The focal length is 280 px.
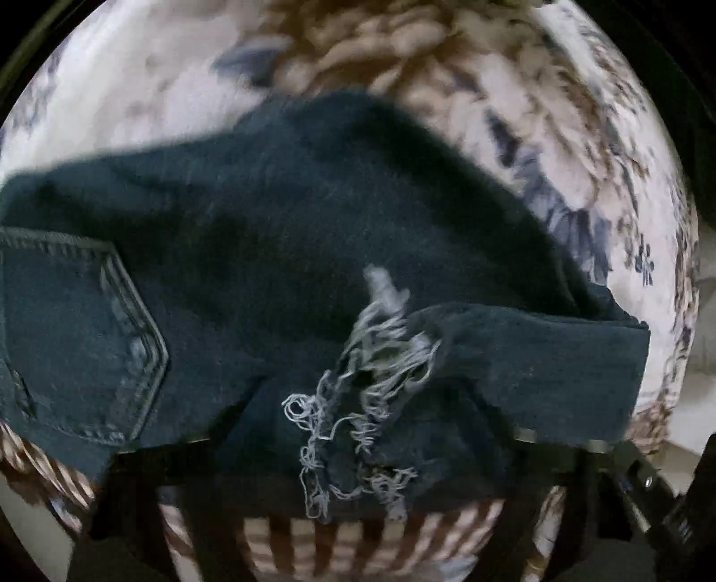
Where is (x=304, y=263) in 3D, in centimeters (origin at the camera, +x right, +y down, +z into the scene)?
(-2.3, -1.6, 11.1)

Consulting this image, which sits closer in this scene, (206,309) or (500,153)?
(206,309)

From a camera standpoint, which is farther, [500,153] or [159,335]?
[500,153]

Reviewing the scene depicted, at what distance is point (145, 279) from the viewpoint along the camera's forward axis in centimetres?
9.7

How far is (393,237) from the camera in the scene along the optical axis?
121mm

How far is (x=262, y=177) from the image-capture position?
10.4 cm

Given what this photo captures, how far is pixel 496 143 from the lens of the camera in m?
0.13

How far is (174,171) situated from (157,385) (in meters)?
0.10

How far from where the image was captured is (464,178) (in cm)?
12.1

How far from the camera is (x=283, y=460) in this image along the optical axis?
109mm

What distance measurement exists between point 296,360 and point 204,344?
0.04 m

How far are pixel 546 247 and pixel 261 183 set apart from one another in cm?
15.8

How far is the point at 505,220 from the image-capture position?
0.13m

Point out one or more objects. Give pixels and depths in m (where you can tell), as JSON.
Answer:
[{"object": "back pocket", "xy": [75, 340]}, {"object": "dark blue pants", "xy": [313, 223], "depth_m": 0.110}]

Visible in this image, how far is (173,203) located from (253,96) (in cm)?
6.4

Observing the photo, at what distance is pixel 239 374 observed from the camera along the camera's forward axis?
0.349 ft

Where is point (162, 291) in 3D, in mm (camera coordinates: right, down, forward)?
(-89, -5, 100)
